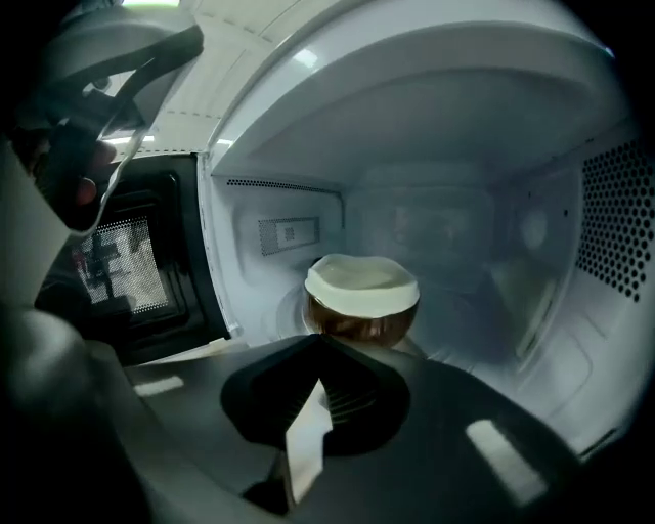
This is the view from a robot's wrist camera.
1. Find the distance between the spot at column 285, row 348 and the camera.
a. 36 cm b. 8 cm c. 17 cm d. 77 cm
b
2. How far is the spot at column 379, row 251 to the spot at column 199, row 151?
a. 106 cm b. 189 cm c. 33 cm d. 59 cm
c
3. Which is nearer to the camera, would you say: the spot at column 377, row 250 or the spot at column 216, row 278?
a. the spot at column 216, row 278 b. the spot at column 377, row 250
a
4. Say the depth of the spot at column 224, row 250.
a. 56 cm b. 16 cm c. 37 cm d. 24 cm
b
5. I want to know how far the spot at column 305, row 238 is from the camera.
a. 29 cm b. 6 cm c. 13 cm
a
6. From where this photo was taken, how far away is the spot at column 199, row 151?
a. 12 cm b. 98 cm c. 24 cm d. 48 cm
a
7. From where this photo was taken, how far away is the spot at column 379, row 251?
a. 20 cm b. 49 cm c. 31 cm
c
